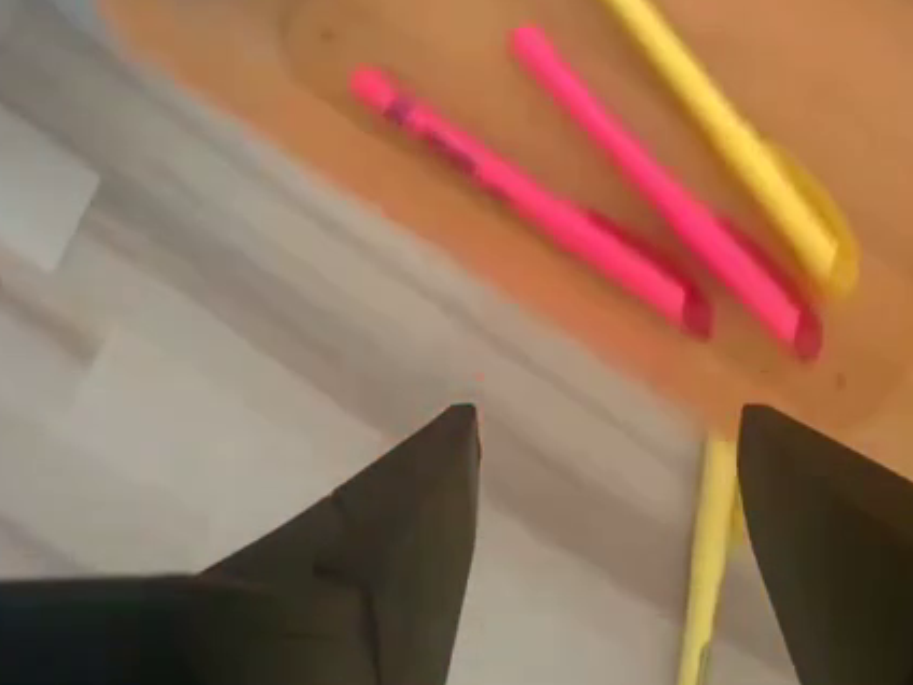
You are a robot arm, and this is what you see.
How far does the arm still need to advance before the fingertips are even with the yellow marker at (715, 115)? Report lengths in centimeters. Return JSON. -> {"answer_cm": 12.5}
